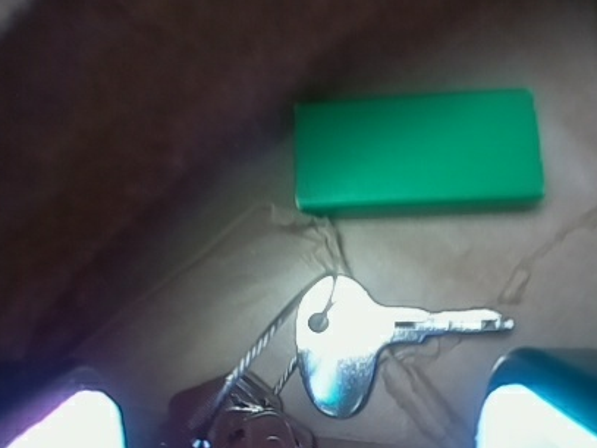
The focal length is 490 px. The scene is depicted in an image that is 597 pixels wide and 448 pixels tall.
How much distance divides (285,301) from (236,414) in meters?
0.031

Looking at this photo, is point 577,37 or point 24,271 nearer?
point 24,271

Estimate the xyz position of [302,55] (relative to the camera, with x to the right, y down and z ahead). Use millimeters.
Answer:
(1, -47, 135)

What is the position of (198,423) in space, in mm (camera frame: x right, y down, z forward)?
(-25, 51, 122)

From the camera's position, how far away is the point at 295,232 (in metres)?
0.131

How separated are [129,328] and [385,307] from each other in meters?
0.070

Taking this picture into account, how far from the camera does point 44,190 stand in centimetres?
10.5

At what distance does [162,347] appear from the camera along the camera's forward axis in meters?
0.130

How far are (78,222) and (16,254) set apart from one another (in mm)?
18

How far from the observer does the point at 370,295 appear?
0.411ft

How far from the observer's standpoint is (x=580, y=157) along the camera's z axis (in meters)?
0.126

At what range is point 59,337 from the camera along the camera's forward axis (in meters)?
0.129

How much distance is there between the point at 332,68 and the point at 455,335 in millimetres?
80

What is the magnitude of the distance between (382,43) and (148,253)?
3.57 inches

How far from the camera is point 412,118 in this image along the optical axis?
12.2 centimetres

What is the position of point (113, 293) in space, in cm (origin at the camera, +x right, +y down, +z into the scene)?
(-5.2, 1.9, 13.4)

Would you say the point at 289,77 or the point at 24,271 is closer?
the point at 24,271

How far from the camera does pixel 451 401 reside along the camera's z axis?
11.5cm

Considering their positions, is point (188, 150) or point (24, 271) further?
point (188, 150)

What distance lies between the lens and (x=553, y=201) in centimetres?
12.5

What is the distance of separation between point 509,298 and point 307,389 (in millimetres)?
55
